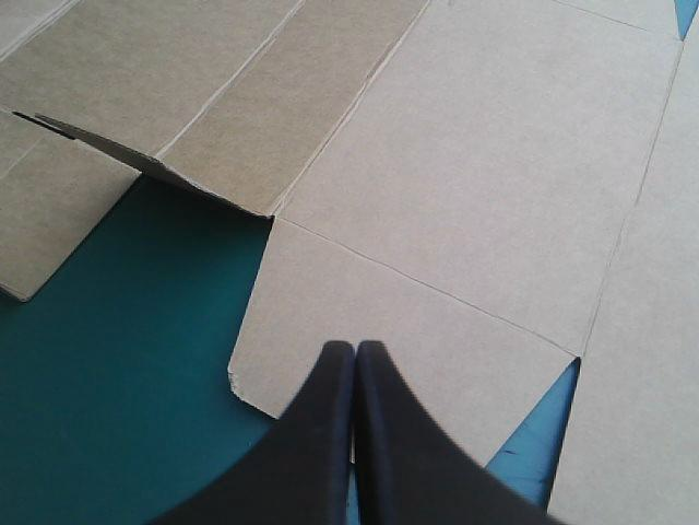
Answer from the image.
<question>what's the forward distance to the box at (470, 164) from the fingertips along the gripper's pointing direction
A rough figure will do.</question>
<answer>0.23m in the pointing direction.</answer>
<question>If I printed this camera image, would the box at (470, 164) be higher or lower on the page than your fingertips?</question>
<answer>In the camera image, the box at (470, 164) appears higher than the fingertips.</answer>
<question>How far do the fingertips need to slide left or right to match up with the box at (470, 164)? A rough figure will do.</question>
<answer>0.07m right, roughly.</answer>
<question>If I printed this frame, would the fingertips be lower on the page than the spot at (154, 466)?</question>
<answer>No.</answer>
